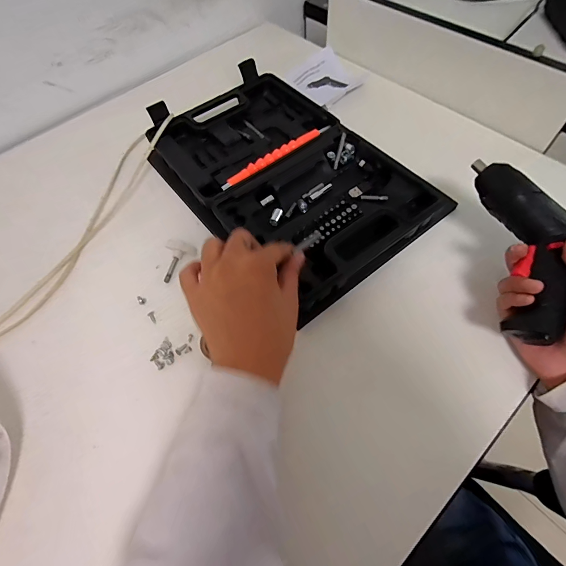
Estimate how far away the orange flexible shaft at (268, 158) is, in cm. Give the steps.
Opposite edges: (222, 186), (328, 125)
Actual span: about 15.4 cm
Span in pixels = sqrt((328 - 222)^2 + (186 - 125)^2) = 122 px
Focal length: about 340 px
Distance = focal length * actual span / span in pixels = 340 * 15.4 / 122 = 42.9 cm
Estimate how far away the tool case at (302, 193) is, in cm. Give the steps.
Opposite edges: (239, 64), (410, 245)
Actual span: about 31.1 cm
Span in pixels = sqrt((410 - 239)^2 + (245 - 64)^2) = 249 px
Distance = focal length * actual span / span in pixels = 340 * 31.1 / 249 = 42.5 cm
